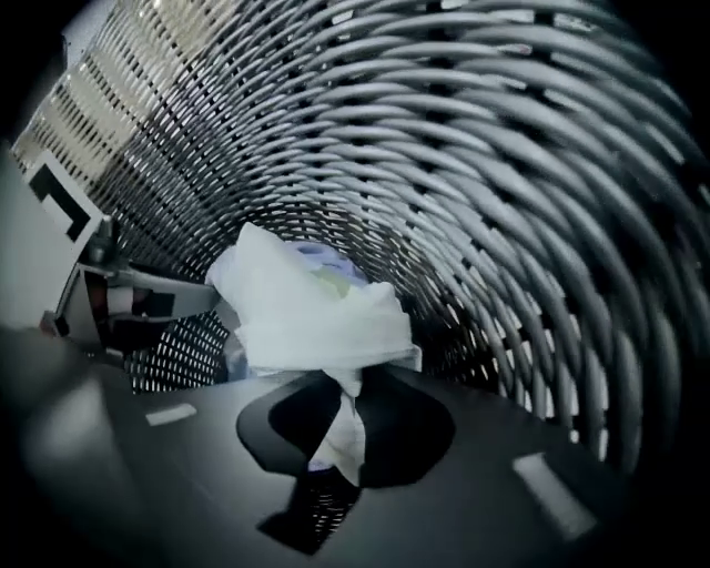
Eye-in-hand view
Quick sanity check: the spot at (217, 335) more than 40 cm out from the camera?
no
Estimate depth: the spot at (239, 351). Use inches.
7.6 in
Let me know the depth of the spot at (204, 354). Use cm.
17.6 cm
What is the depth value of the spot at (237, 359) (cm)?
19.3 cm
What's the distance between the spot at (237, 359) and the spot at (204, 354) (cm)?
5.0 cm
